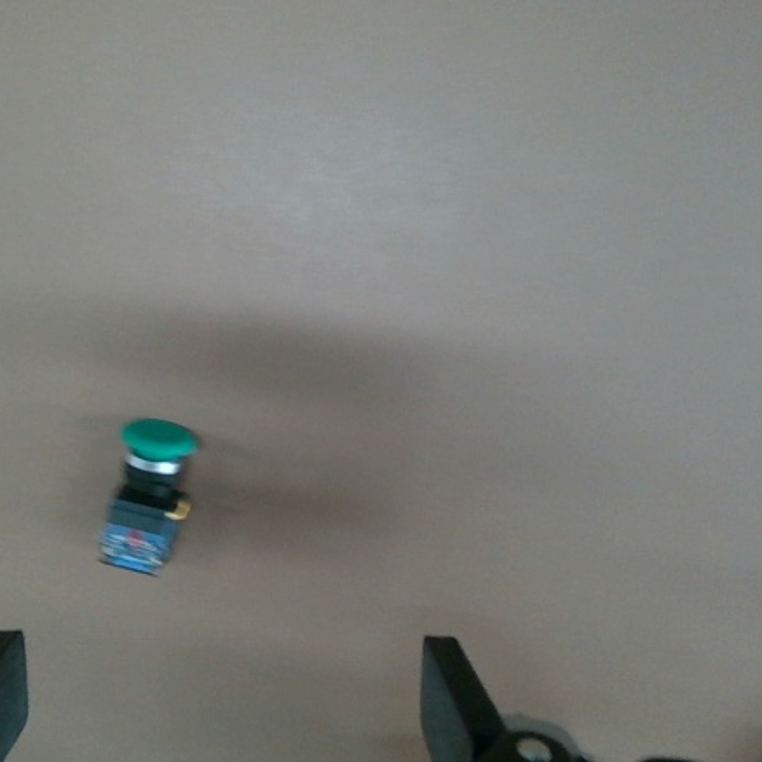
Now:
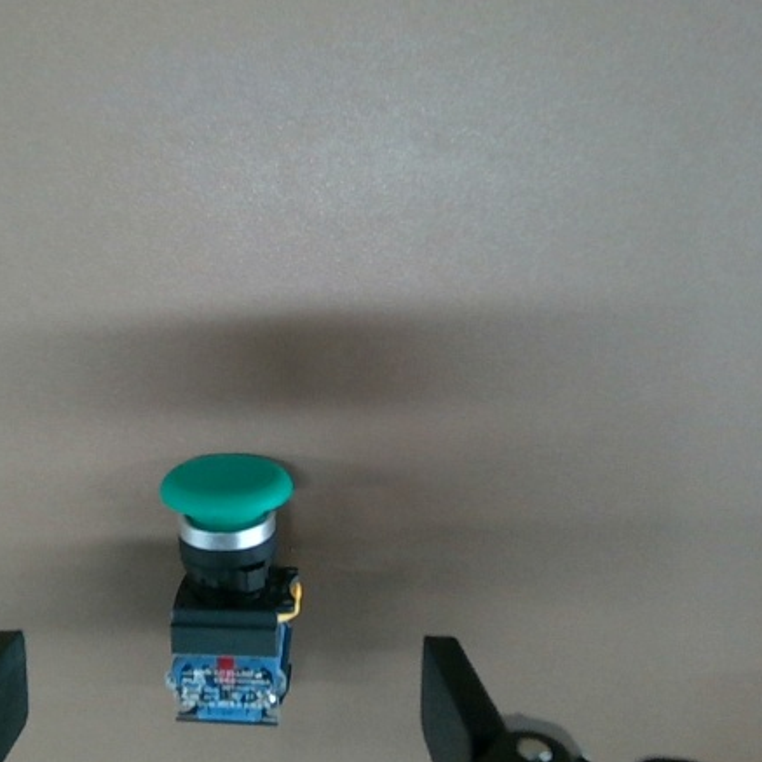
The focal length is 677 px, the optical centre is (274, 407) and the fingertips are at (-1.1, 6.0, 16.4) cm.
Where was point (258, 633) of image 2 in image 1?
[157, 521]
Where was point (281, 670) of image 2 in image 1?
[167, 546]
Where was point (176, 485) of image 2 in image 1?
[131, 431]
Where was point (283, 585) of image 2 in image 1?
[178, 499]
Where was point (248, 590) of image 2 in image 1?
[157, 496]
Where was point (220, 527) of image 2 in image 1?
[149, 458]
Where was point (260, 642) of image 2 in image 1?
[157, 526]
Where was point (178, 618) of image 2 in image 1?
[115, 504]
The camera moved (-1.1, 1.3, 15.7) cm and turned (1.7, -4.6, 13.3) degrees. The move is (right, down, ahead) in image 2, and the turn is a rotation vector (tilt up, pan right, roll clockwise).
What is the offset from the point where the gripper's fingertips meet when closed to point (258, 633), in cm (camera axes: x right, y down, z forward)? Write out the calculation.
In image 1: (157, 521)
Lens distortion: small
Without the rotation = (157, 521) rotated by (-1.7, 4.6, -13.3) degrees = (243, 558)
Parallax in y = 558 - 633 = -75 px
Pixels from centre = 558 - 407 = 151 px
Depth = (focal length * move down - pixels from centre * move ahead) / parallax = (677 * 1.3 - 151 * 15.7) / (-75) = (880.1 - 2370.7) / (-75) = -1490.6 / (-75) = 19.9 cm
Right of the camera = (x - centre x) * depth / focal length = (258 - 274) * 19.9 / 677 = -0.5 cm
Down from the camera = (y - centre y) * depth / focal length = (633 - 407) * 19.9 / 677 = 6.6 cm
From the fingertips = (right, down, depth) - fingertips = (-0.5, 6.6, 19.9) - (-1.1, 6.0, 16.4) = (0.6, 0.6, 3.5) cm
Between the fingers? no
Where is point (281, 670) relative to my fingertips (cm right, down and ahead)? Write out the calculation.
In image 1: (167, 546)
Lens distortion: small
Without the rotation = (167, 546) rotated by (-1.7, 4.6, -13.3) degrees = (258, 580)
Parallax in y = 580 - 670 = -90 px
Pixels from centre = 580 - 407 = 173 px
Depth = (focal length * move down - pixels from centre * move ahead) / parallax = (677 * 1.3 - 173 * 15.7) / (-90) = (880.1 - 2716.1) / (-90) = -1836 / (-90) = 20.4 cm
Right of the camera = (x - centre x) * depth / focal length = (281 - 274) * 20.4 / 677 = 0.2 cm
Down from the camera = (y - centre y) * depth / focal length = (670 - 407) * 20.4 / 677 = 7.9 cm
From the fingertips = (right, down, depth) - fingertips = (0.2, 7.9, 20.4) - (-1.1, 6.0, 16.4) = (1.3, 1.9, 4.0) cm
Between the fingers? no
